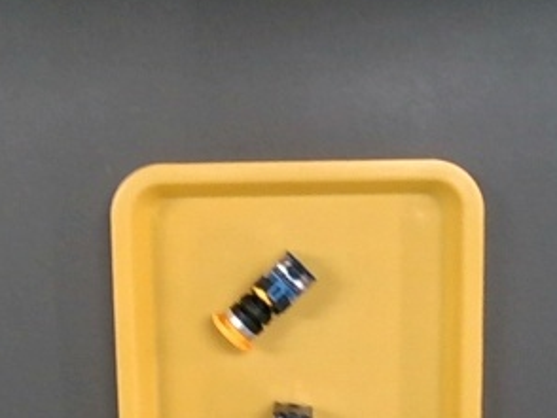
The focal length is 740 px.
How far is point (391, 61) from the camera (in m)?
0.538
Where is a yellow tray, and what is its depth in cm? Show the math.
Location: (377, 347)
Edge pixels: (118, 383), (480, 383)
Span in pixels = 480 − 118 = 362 px
True span ≈ 26.5 cm
Distance = focal length × true span / span in pixels = 740 × 26.5 / 362 = 54.2 cm
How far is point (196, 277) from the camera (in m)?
0.560
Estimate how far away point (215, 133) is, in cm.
55.0
